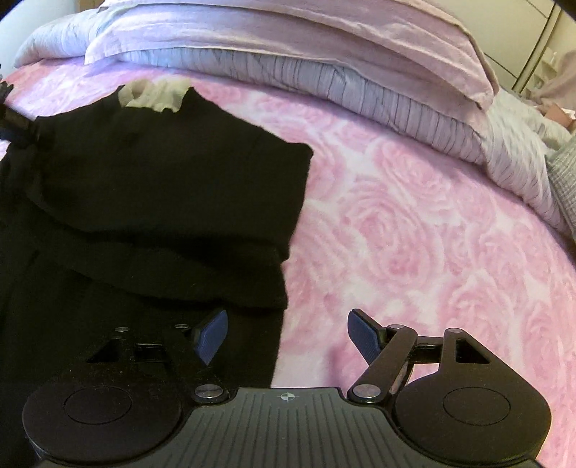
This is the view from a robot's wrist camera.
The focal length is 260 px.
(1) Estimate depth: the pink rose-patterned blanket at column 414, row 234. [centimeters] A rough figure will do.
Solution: 26 cm
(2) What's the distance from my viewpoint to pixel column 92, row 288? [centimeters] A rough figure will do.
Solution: 17 cm
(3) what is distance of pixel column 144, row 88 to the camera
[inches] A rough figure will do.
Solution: 12 in
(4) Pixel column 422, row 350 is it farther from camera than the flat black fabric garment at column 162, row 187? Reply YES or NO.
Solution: NO
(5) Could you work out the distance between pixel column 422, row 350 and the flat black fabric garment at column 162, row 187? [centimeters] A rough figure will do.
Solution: 24 cm
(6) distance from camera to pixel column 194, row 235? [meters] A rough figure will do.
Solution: 0.21 m
